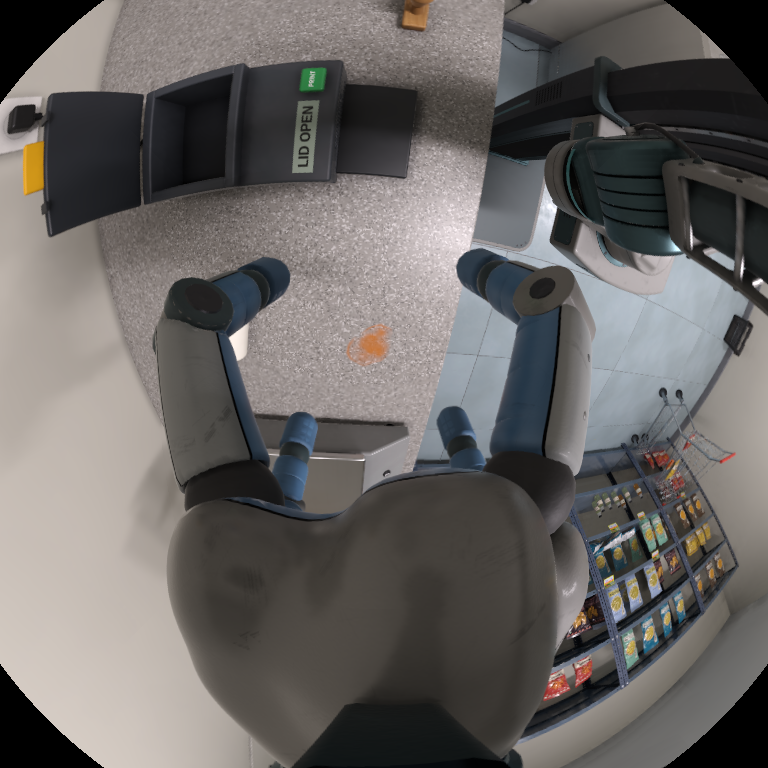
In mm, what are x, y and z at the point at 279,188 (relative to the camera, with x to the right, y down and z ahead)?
(-135, -252, 292)

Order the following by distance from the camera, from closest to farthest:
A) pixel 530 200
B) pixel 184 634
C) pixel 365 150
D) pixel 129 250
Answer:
pixel 184 634
pixel 365 150
pixel 129 250
pixel 530 200

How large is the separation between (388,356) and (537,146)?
716mm

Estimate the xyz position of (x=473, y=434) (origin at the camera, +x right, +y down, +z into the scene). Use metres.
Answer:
(0.055, 0.031, 0.169)

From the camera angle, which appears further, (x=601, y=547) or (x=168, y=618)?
(x=601, y=547)

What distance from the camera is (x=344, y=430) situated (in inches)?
20.56

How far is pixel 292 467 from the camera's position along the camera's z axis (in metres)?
0.150

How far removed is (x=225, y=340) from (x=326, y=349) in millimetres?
390

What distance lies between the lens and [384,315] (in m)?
0.419

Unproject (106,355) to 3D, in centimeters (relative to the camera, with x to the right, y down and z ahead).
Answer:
(-51.0, -5.2, 34.8)

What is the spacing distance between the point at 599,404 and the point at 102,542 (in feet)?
9.282

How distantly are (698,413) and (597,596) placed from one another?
9.546 feet

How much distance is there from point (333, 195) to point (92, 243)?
0.429m

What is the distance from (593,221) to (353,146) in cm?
29.7

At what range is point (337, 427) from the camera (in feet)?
1.726

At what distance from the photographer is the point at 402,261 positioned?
1.209 ft

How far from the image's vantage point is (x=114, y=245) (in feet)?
0.941

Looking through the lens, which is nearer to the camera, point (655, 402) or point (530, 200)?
point (530, 200)

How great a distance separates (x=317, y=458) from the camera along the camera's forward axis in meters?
0.457

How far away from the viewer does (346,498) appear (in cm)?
54.2

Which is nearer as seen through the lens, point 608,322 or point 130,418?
point 130,418

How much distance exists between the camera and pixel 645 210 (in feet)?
0.456

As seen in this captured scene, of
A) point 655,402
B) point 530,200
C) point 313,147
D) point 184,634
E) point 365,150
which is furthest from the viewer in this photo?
point 655,402
